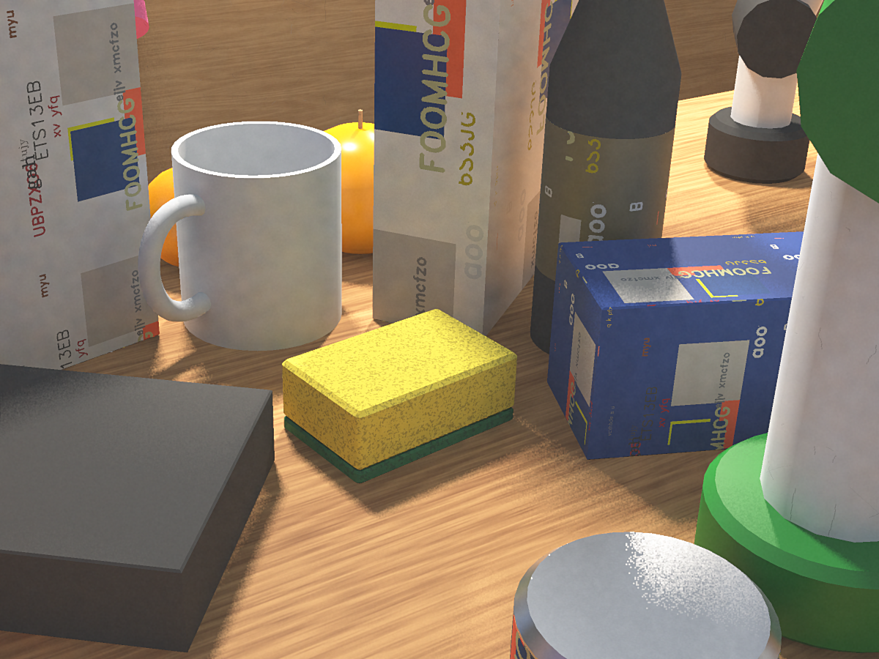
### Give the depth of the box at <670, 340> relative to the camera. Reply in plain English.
The depth is 52.3 cm.

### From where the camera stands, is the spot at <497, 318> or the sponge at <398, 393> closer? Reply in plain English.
The sponge at <398, 393> is closer.

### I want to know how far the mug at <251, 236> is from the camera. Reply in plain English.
59.3 cm.

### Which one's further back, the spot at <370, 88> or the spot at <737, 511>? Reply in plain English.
The spot at <370, 88>.

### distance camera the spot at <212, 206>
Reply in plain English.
Approximately 59.0 cm.

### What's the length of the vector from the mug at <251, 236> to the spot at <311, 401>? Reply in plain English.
That's roughly 10.1 cm.

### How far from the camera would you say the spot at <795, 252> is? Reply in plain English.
Approximately 56.6 cm.

